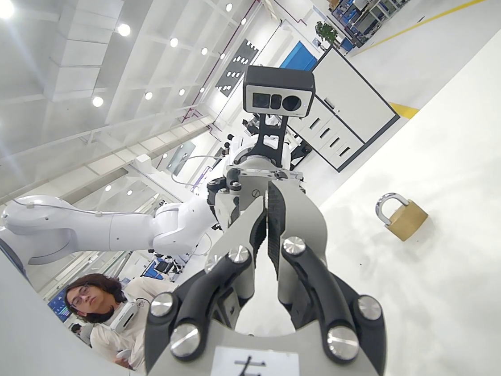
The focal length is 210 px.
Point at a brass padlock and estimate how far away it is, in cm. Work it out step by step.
Position in the image: (408, 216)
Opposite edges: (386, 227), (411, 200)
Size in the image = sqrt((411 - 386)^2 + (227 - 200)^2) = 37 px
True size: about 4.3 cm
Distance = focal length * true size / size in the image = 210 * 4.3 / 37 = 24.4 cm
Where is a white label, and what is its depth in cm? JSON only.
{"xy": [243, 375], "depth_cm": 5.0}
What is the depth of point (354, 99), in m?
1.940
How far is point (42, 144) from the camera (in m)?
3.360
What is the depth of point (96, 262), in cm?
466.6
